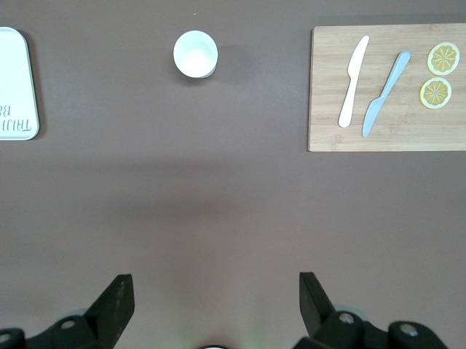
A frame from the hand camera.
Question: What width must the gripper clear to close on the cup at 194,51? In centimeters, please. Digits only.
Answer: 7.4

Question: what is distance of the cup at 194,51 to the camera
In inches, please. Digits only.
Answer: 19.3

